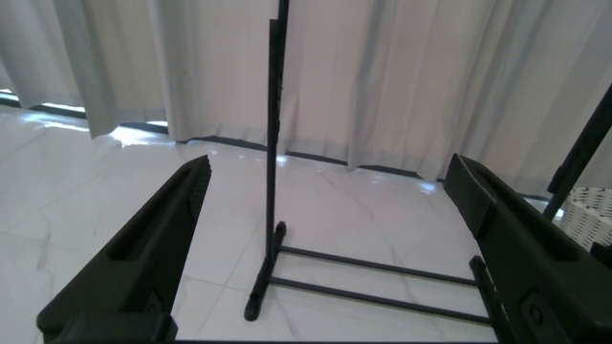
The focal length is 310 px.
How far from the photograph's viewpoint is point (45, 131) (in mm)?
1662

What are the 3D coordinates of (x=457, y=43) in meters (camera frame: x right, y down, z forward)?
(0.657, -0.558, 1.315)

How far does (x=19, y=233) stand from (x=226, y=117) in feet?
3.266

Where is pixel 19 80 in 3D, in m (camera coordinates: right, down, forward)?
(-1.698, -0.555, 1.824)

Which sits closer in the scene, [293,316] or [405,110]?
[293,316]

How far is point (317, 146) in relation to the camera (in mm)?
1670

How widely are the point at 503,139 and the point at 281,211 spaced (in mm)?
1088

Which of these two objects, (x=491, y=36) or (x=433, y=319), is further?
(x=491, y=36)

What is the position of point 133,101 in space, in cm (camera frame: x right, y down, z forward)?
(-96.5, -40.6, 173.6)

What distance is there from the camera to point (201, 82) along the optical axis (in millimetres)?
1616

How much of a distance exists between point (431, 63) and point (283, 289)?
3.757 feet

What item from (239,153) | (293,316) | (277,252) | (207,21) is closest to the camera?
(293,316)

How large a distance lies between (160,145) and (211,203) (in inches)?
24.00

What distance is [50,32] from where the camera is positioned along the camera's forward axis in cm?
166.8

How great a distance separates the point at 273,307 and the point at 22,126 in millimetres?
1796

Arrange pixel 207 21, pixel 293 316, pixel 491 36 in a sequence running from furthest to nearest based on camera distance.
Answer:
pixel 207 21 > pixel 491 36 > pixel 293 316

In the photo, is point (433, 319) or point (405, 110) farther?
point (405, 110)

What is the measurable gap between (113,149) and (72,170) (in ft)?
0.764

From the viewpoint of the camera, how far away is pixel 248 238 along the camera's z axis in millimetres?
1135

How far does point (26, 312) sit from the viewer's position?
2.628 feet

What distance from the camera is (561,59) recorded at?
124.0 cm

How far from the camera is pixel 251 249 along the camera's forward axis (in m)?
1.083

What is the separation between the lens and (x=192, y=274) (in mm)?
963
